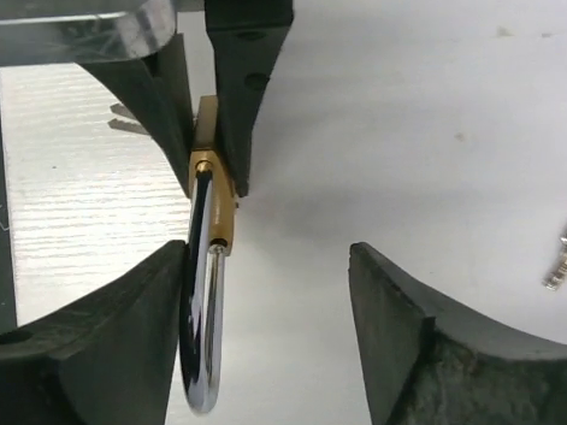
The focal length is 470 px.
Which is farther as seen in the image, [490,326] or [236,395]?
[236,395]

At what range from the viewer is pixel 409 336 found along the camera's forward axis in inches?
3.45

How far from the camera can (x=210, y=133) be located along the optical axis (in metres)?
0.186

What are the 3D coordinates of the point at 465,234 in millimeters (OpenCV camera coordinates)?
(98, 11, 256)

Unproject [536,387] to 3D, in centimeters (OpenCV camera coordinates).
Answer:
(2.5, 1.8, 4.8)

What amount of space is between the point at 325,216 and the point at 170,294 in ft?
0.446

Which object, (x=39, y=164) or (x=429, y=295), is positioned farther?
(x=39, y=164)

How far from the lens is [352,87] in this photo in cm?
24.8

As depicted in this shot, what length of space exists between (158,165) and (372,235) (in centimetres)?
11.8

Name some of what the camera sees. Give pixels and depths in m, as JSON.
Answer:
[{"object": "shackle", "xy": [204, 323], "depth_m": 0.144}]

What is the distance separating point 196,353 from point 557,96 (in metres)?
0.236

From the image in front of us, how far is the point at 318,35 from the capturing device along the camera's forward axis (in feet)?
0.804

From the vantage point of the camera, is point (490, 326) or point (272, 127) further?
point (272, 127)

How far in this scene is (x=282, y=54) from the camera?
24.4 centimetres

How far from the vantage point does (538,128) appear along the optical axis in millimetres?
257

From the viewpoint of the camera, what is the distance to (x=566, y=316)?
26.3 centimetres

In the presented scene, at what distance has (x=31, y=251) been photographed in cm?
23.8

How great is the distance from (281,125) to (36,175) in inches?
5.05
